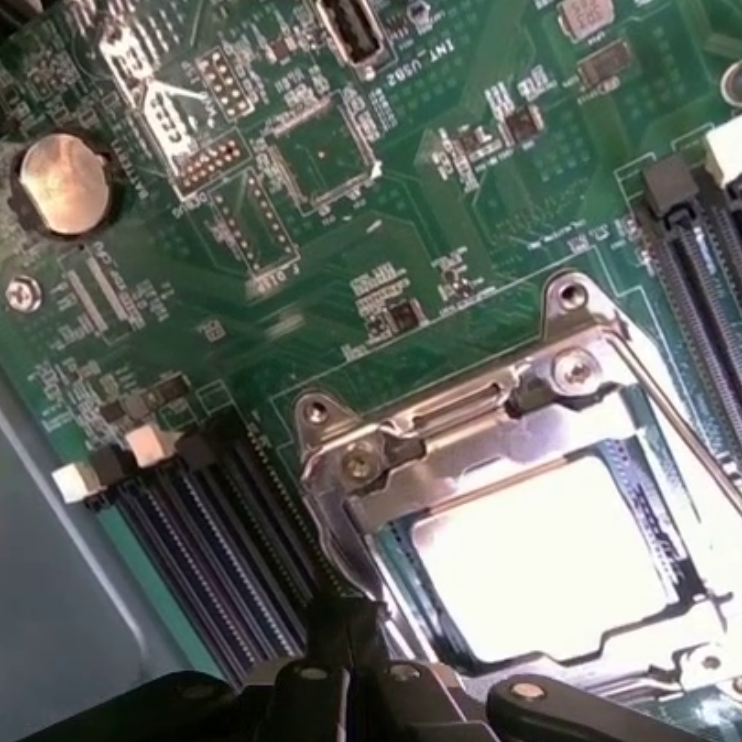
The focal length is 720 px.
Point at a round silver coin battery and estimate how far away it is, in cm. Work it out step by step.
Pixel: (66, 185)
Edges: (43, 138), (95, 227)
Span in the image = √((95 − 43)² + (227 − 138)²) = 103 px
Actual span ≈ 2.0 cm
Depth = focal length × actual span / span in the image = 720 × 2.0 / 103 = 14.0 cm
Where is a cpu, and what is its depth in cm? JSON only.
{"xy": [541, 559], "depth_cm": 14.8}
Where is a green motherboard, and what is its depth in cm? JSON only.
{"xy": [435, 224], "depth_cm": 13.8}
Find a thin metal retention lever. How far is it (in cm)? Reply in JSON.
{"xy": [739, 497], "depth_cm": 11.8}
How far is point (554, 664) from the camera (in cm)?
15.6
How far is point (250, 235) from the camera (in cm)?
14.7
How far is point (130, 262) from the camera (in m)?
0.154
